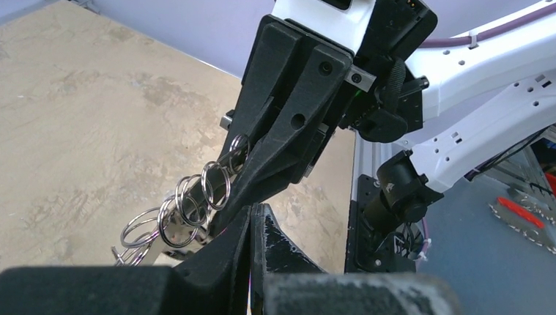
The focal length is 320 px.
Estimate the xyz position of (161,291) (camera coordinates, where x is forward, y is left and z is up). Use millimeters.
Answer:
(33, 13, -14)

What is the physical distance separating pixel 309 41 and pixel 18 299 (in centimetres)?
17.5

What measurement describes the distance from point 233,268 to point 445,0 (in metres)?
0.65

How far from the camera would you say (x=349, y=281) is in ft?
0.11

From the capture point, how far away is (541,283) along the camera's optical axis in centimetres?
61.4

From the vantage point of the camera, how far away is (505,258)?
2.041 feet

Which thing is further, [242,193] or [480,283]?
[480,283]

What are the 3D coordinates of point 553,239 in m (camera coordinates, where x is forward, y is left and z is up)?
(0.720, -0.628, -0.187)

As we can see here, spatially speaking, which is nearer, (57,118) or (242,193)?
(242,193)

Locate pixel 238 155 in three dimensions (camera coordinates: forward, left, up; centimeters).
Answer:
(17.4, 2.2, 0.1)

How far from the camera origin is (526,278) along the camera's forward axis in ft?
1.99

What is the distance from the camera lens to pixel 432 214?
0.63 meters

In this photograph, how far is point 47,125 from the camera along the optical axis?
45.7cm

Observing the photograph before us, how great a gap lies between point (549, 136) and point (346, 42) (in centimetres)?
130.3

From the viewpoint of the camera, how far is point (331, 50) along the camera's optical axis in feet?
0.57

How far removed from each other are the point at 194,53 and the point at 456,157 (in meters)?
0.60

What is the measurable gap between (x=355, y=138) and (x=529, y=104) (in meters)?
0.38

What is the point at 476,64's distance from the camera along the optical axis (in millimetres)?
283

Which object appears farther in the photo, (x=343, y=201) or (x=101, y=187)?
(x=343, y=201)

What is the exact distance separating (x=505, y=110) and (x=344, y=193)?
0.946ft

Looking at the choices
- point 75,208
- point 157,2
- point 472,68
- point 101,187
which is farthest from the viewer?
point 157,2

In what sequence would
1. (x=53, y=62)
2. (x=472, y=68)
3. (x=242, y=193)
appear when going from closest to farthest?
(x=242, y=193), (x=472, y=68), (x=53, y=62)

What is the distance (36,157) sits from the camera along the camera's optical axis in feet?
1.38
